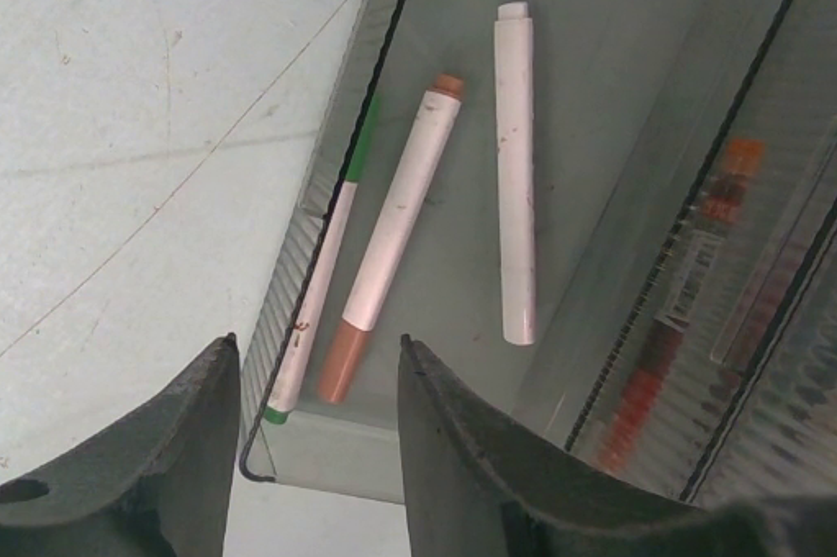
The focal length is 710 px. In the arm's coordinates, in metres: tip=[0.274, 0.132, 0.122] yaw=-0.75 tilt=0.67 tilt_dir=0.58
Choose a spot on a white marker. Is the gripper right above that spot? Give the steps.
White marker: pixel (515, 20)
Where the gripper would land: (260, 244)
Gap right in the image ≈ 0.085 m
Gap up in the image ≈ 0.078 m
Image right, in the arm's axes = (cos(yaw), sin(yaw)) = (cos(-0.75), sin(-0.75)) = (0.732, -0.682)
Image up, in the arm's axes = (-sin(yaw), cos(yaw)) = (0.682, 0.732)
Move = gap right · image right + gap up · image up = 0.085 · (0.732, -0.682) + 0.078 · (0.682, 0.732) = (0.115, -0.001) m
New position = tip + move = (0.274, 0.132) + (0.115, -0.001) = (0.389, 0.131) m
Length of the move = √(0.115² + (-0.001)²) = 0.115 m
Lined up (within 0.02 m)? 0.115 ≥ 0.02, so no
